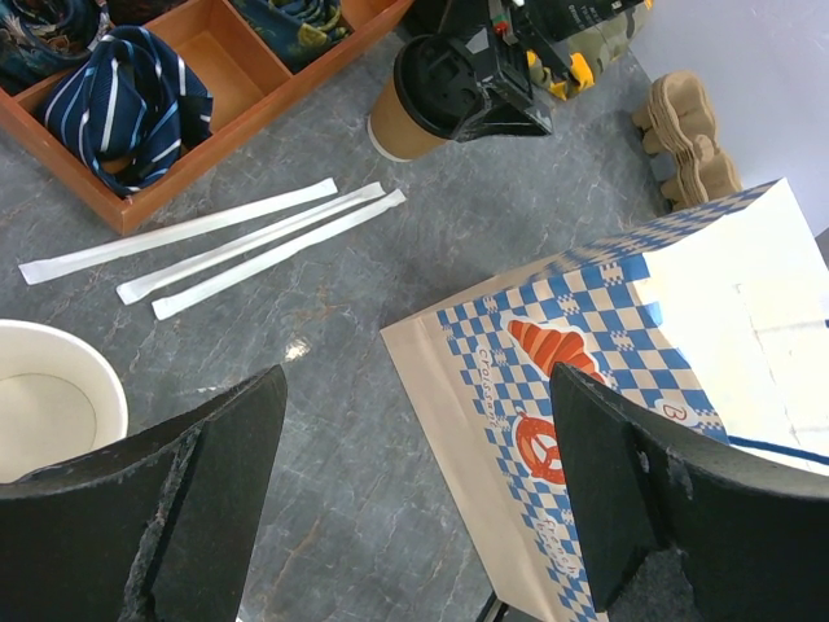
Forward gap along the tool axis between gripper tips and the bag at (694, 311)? Around 7.2 cm to go.
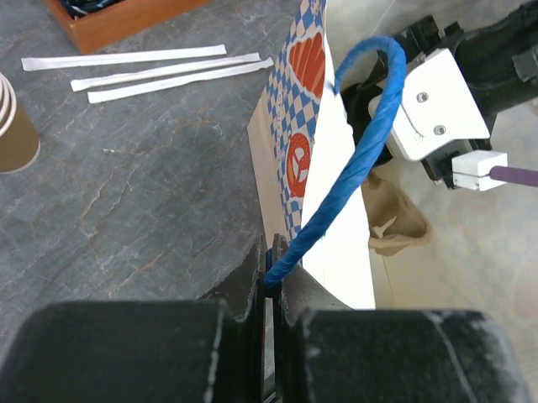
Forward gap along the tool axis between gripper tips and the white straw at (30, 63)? Around 28.8 cm to go.
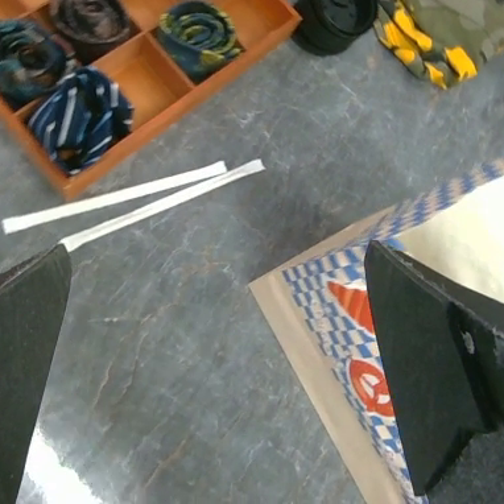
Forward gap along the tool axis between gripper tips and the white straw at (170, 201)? Around 26.7 cm to go.
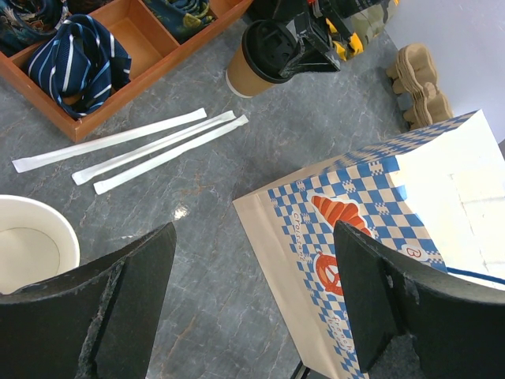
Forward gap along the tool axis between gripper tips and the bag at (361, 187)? Around 8.2 cm to go.
